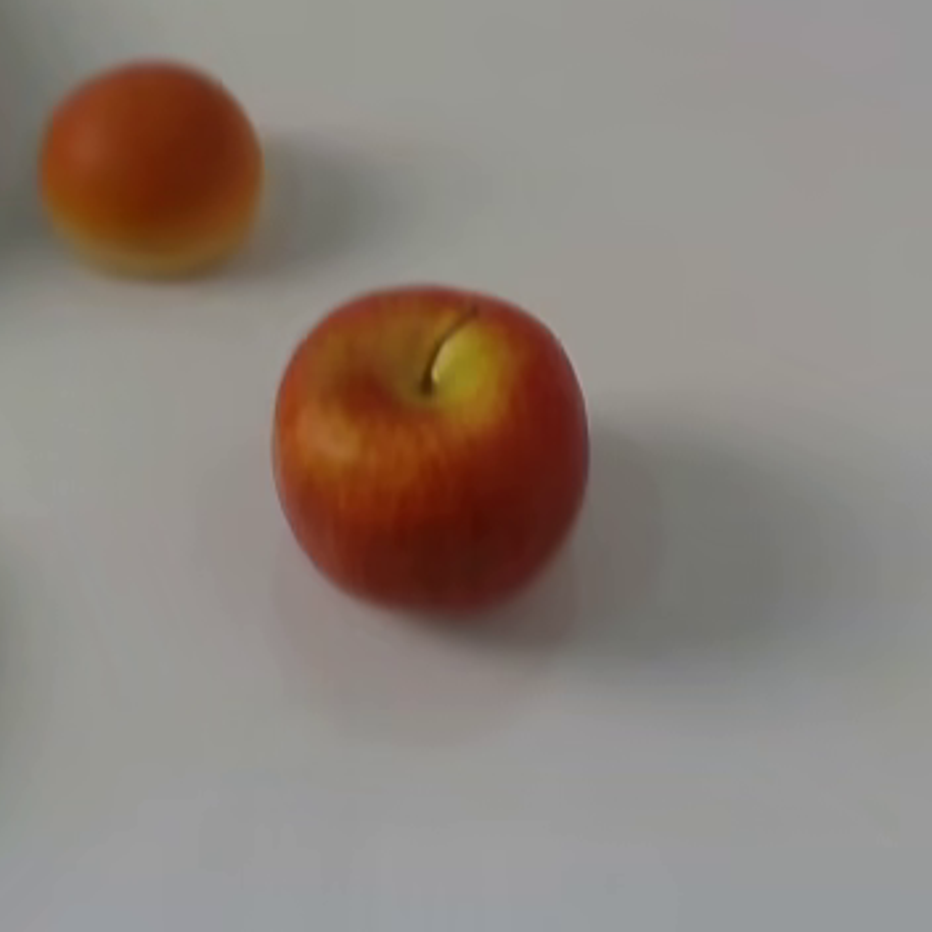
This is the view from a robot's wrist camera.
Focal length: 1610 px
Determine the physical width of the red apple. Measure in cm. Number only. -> 7.4
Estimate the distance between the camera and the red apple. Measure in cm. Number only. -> 36.5
